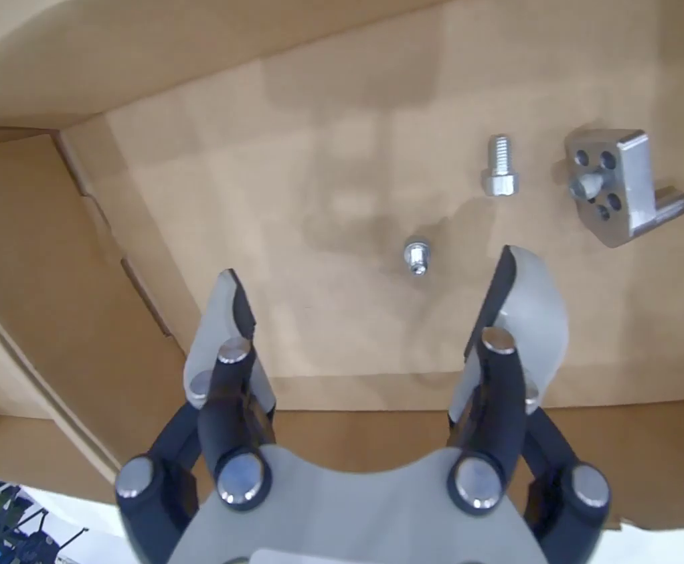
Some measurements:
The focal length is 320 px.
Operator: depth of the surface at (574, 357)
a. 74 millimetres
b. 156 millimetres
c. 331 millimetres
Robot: b.
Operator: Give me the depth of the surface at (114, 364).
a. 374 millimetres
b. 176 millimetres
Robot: b.
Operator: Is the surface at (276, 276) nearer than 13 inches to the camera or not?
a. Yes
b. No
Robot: a.
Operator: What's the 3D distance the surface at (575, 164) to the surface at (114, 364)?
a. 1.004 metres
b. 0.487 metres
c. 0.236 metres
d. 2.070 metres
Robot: c.
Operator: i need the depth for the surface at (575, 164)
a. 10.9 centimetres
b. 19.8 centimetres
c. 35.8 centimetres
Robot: a.
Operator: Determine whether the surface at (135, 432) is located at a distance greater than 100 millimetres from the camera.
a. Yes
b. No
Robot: a.
